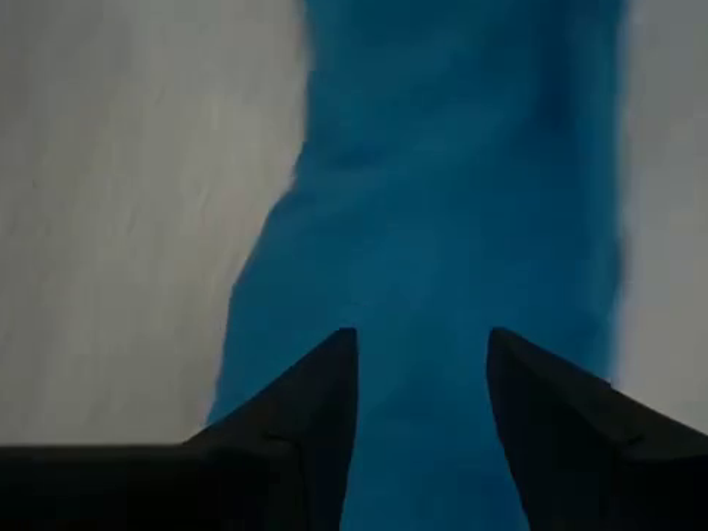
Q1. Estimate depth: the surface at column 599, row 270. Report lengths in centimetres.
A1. Measured from the camera, the surface at column 599, row 270 is 18.1 centimetres away.

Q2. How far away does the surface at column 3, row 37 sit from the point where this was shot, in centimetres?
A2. The surface at column 3, row 37 has a depth from the camera of 20.5 centimetres.

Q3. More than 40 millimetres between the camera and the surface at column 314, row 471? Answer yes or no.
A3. yes

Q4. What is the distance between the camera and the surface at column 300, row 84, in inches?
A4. The surface at column 300, row 84 is at a depth of 8.0 inches.

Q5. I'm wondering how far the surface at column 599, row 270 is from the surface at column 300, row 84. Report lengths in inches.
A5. Measured point to point, the surface at column 300, row 84 and the surface at column 599, row 270 are 5.7 inches apart.

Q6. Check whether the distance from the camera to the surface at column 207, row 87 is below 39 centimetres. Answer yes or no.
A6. yes

